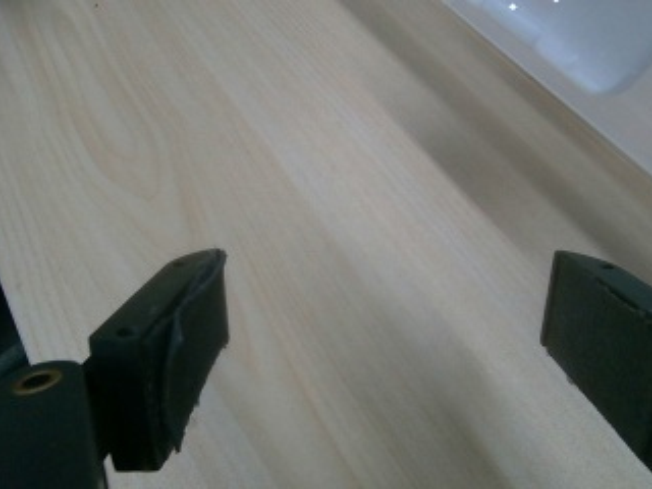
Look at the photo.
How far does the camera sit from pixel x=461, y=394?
0.136 m
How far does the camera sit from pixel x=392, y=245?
0.157 m
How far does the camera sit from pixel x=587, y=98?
0.172 m
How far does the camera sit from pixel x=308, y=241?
0.161 m
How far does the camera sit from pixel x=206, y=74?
0.198 m
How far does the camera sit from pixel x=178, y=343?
0.073 m
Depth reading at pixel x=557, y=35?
0.111 m
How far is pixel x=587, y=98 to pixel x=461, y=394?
0.127 m
